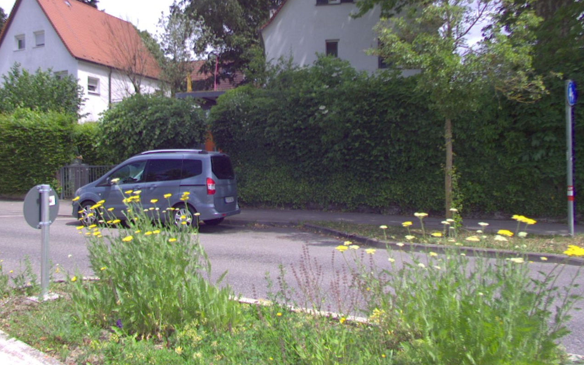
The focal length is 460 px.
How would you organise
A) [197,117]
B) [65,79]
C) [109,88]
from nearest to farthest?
1. [197,117]
2. [65,79]
3. [109,88]

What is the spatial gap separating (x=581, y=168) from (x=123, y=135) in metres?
11.6

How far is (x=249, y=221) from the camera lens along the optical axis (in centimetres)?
1121

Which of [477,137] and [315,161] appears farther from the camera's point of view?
[315,161]

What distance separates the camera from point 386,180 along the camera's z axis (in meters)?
12.0

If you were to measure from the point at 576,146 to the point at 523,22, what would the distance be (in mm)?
4061

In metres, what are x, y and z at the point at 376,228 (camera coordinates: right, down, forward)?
(1.69, 0.90, 9.80)

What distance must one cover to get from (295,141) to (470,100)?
4977mm

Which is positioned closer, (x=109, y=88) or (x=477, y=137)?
(x=477, y=137)

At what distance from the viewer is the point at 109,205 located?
1005 cm

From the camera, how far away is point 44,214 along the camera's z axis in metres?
13.4

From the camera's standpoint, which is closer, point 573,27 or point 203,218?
point 203,218

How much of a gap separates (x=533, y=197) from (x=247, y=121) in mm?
7038

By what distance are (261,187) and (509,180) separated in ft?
19.7

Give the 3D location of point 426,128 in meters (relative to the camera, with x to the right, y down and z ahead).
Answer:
(3.12, -1.26, 11.34)

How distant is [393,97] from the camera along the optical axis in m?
11.6

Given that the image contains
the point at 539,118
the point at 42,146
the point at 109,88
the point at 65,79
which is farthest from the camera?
the point at 109,88

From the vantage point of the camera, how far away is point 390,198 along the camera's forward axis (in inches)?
473

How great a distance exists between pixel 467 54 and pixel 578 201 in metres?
4.61

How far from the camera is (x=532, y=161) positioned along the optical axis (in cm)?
1088

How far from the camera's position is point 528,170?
10.9 meters

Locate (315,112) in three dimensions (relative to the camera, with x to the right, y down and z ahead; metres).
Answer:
(0.59, -1.76, 11.95)

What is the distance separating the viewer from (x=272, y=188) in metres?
12.9
